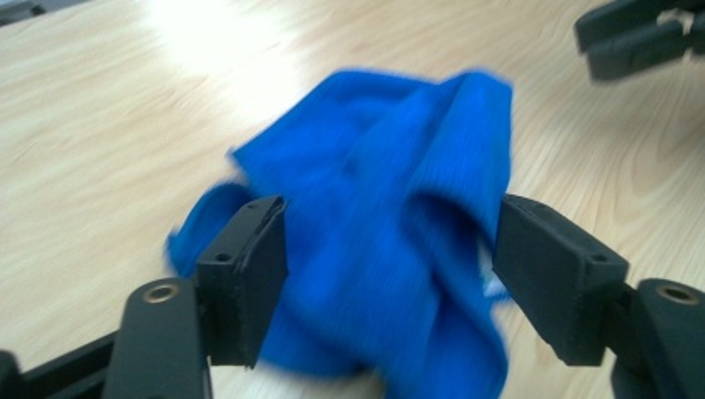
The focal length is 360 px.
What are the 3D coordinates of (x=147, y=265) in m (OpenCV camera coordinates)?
(-0.102, 0.032, 0.177)

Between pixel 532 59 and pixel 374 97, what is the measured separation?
0.153 m

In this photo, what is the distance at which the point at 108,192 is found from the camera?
0.205 meters

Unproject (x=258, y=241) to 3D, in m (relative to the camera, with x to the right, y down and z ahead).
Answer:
(-0.020, 0.009, 0.077)

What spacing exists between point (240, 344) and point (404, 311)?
0.256 feet

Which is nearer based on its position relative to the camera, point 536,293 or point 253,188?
point 536,293

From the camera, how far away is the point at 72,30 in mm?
312

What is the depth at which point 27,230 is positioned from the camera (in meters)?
0.188

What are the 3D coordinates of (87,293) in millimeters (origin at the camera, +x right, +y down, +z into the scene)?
(-125, 44, 168)

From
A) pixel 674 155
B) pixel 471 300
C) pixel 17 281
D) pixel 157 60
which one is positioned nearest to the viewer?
pixel 471 300

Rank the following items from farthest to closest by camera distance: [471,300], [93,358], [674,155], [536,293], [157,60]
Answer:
[157,60] → [674,155] → [471,300] → [536,293] → [93,358]

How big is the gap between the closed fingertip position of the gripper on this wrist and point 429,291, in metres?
0.045

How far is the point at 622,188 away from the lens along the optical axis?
213 mm

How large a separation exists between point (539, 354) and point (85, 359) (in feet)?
0.534

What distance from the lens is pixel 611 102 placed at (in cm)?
26.5

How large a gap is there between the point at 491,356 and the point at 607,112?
0.216 metres

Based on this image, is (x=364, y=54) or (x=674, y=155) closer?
(x=674, y=155)

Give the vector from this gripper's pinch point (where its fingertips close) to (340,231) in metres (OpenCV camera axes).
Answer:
(-0.016, 0.008, 0.060)

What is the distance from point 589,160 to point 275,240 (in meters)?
0.222

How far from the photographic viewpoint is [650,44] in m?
0.185

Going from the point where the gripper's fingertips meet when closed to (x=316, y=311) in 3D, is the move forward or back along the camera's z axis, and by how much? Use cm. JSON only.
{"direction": "forward", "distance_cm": 3.2}

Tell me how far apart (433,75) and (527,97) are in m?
0.072

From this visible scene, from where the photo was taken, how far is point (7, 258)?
17.8cm

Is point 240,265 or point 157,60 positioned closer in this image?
point 240,265

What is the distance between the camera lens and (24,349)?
15.2 cm

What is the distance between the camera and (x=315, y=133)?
0.738ft

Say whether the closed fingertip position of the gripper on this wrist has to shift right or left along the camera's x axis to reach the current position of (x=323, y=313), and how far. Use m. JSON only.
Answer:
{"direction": "left", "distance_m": 0.021}
